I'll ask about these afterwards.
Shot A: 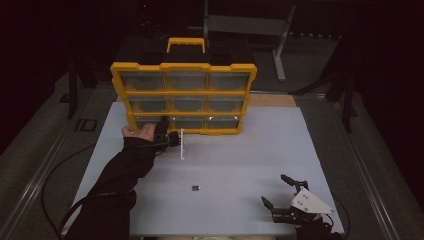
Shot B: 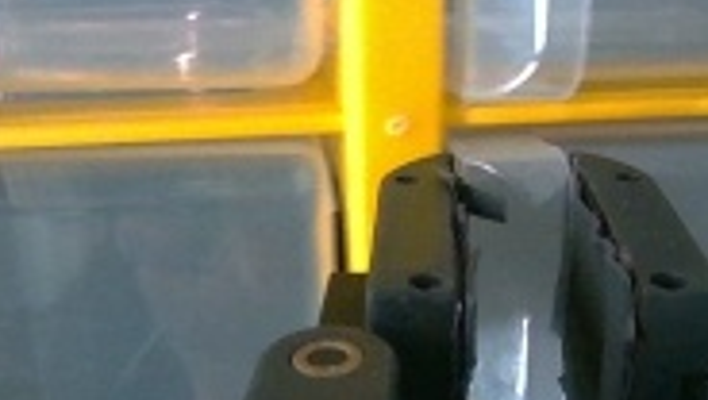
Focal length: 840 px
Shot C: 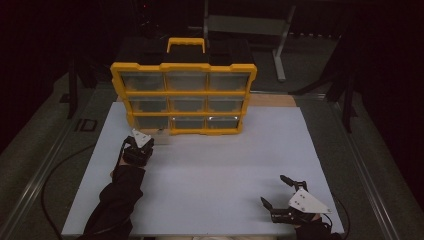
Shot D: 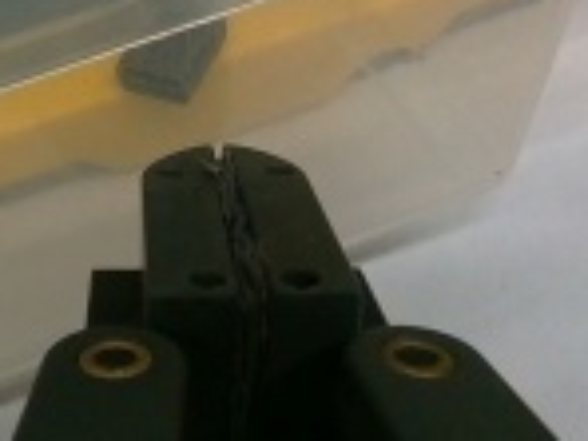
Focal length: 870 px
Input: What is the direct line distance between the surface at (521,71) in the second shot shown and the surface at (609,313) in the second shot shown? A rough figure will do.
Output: 1 in
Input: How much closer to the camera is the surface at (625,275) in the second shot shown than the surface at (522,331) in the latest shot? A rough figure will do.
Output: 3 in
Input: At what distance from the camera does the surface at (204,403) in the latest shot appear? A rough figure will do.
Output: 3 in
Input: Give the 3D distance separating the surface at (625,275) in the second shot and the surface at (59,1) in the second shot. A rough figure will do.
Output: 2 in
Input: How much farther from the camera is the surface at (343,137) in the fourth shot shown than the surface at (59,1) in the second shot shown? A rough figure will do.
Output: 2 in
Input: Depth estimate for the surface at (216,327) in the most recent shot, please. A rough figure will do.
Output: 3 in
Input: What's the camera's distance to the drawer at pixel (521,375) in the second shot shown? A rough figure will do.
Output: 3 in
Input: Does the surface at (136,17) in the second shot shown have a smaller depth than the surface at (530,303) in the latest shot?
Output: Yes
